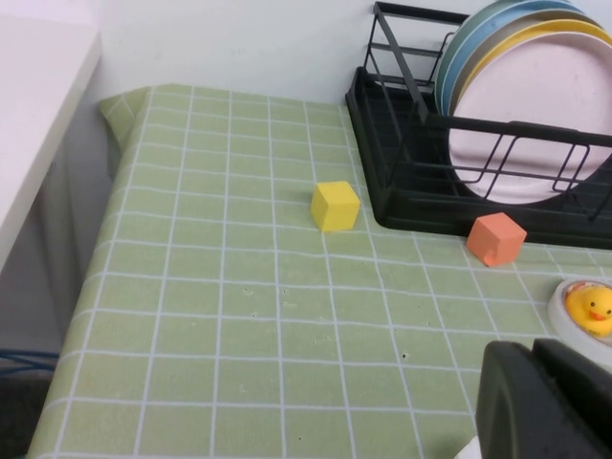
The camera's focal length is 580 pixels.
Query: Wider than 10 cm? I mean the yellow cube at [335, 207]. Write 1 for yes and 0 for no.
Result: 0
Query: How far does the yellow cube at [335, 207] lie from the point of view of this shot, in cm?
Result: 58
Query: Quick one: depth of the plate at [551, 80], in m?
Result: 0.62
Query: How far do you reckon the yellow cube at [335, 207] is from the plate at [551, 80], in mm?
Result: 270
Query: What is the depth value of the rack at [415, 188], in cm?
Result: 63
